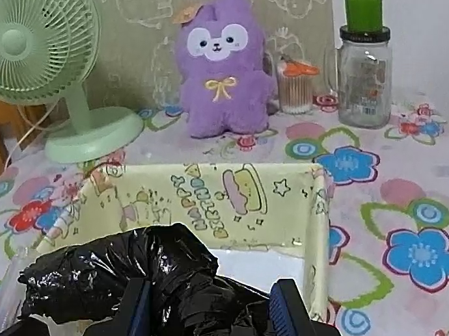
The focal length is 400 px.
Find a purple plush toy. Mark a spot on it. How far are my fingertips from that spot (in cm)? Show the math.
Where the fingertips would meet: pixel (214, 299), depth: about 12.9 cm
Purple plush toy: pixel (219, 50), depth: about 54.7 cm
Ahead = object depth - fingertip depth = 54.7 - 12.9 = 41.8 cm
Right of the fingertips: about 1.1 cm
Down from the fingertips: about -23.5 cm
Total distance = sqrt(ahead^2 + right^2 + down^2) = sqrt(41.8^2 + 1.1^2 + (-23.5)^2) = 48.0 cm
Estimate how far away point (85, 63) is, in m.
0.494
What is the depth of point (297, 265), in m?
0.331
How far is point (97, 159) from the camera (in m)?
0.582
